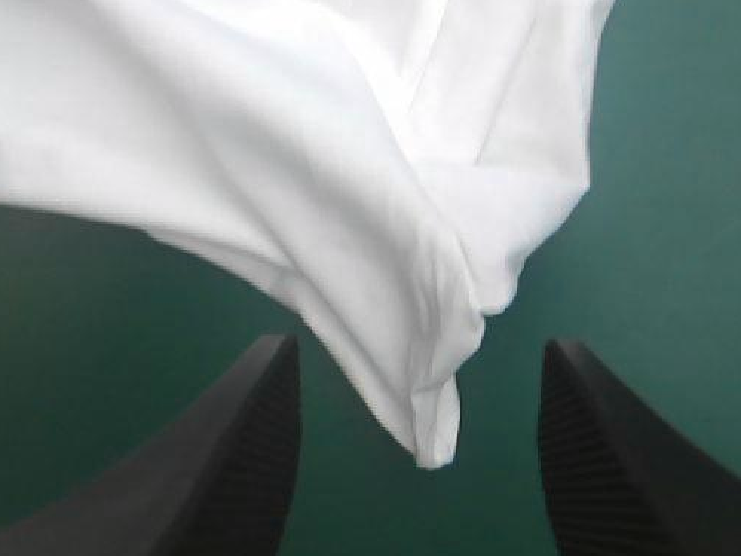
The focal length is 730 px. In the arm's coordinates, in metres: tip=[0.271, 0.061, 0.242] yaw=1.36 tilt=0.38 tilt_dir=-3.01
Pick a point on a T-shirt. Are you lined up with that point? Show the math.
T-shirt: pixel (236, 70)
Spot straight below the gripper: (460, 299)
Error right in the image ≈ -0.077 m
Error up in the image ≈ 0.073 m
Image right, in the arm's axes = (cos(yaw), sin(yaw)) = (cos(1.36), sin(1.36)) = (0.209, 0.978)
Image up, in the arm's axes = (-sin(yaw), cos(yaw)) = (-0.978, 0.209)
Move = error right * image right + error up * image up = -0.077 * (0.209, 0.978) + 0.073 * (-0.978, 0.209) = (-0.087, -0.060) m
New position = tip + move = (0.271, 0.061) + (-0.087, -0.060) = (0.184, 0.001) m
Distance to move = sqrt((-0.087)^2 + (-0.060)^2) = 0.106 m
Lined up (within 0.02 m)? 0.106 >= 0.02, so no
